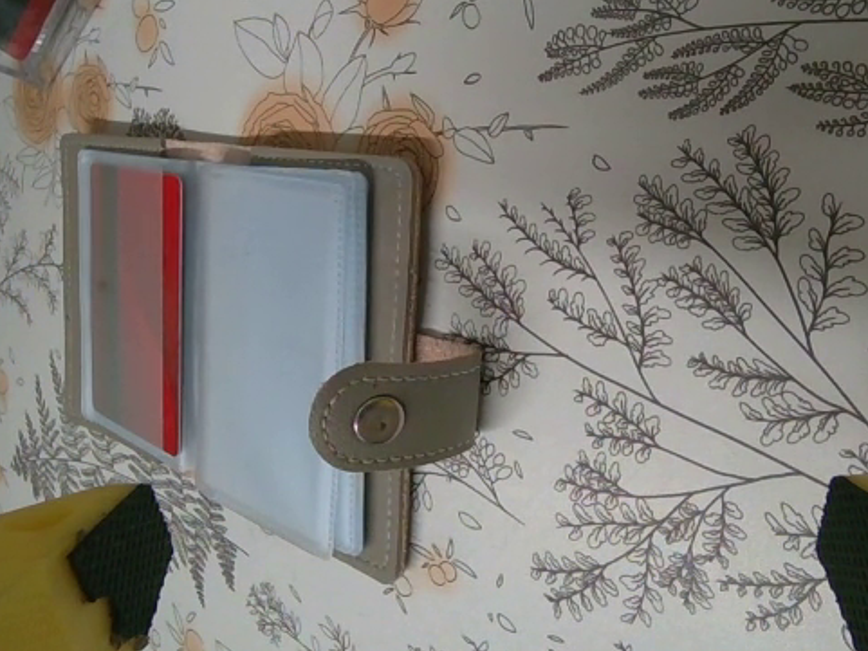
What distance along the pointing axis separates the jaws from the strap? Roughly is fine.

4 cm.

Which way to the strap from the tool tip, left or right?

Left.

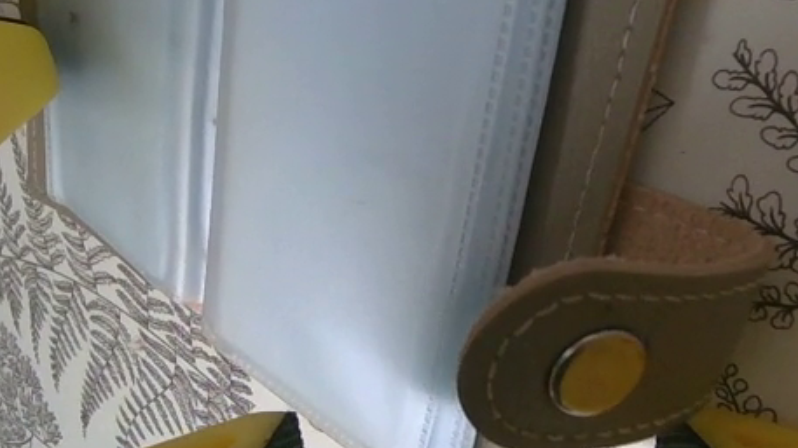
Which way to the strap at (598, 351) from the tool tip, left or right?

Right.

